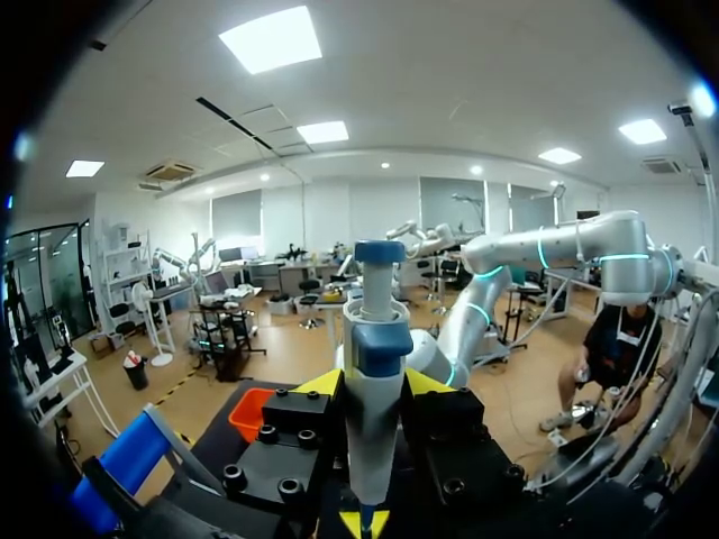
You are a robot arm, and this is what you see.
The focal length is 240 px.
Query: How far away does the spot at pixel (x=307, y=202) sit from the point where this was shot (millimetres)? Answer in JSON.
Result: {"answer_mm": 4966}
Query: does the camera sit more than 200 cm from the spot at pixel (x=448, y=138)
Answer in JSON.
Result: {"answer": true}
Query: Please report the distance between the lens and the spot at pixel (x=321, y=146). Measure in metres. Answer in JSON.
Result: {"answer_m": 3.158}
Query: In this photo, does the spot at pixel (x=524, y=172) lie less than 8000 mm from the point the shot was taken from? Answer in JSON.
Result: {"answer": true}
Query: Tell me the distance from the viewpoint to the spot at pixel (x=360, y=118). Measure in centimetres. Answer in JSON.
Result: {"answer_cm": 230.3}
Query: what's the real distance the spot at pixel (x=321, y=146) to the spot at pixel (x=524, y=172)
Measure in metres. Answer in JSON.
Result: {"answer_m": 3.832}
